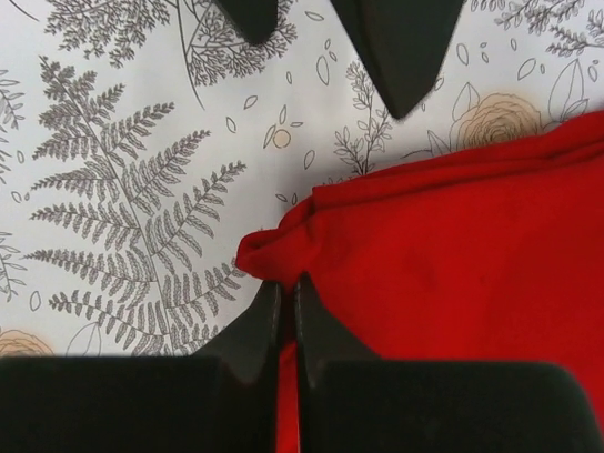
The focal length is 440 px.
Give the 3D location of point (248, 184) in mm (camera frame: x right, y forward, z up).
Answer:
(-23, 184, 18)

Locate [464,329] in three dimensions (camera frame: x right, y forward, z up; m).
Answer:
(0.066, 0.177, -0.041)

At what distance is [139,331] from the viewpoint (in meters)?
0.194

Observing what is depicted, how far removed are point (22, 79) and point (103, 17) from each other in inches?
1.63

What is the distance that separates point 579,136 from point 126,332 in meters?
0.209

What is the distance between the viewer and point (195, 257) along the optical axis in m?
0.189

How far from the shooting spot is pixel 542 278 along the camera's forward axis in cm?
17.2

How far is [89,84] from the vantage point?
17.2cm

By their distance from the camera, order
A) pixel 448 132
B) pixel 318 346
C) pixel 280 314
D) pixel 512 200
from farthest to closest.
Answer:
pixel 448 132
pixel 512 200
pixel 280 314
pixel 318 346

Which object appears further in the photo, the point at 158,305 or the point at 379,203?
the point at 158,305

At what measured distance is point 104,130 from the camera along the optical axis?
0.176 meters

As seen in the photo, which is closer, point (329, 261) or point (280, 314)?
point (280, 314)

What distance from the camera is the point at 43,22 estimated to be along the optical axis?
16.7cm

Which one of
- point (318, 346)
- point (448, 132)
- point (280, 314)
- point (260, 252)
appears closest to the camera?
point (318, 346)

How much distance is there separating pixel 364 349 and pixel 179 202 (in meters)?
0.123

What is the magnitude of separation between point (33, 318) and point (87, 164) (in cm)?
7.4

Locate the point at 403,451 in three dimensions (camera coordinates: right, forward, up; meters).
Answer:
(0.007, 0.030, -0.016)

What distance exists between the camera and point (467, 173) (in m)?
0.164

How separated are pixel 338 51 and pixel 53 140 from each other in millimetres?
122

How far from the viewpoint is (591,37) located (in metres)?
0.180

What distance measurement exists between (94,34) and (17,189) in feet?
0.235

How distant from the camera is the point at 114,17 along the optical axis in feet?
0.551

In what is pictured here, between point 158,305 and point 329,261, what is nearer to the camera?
point 329,261
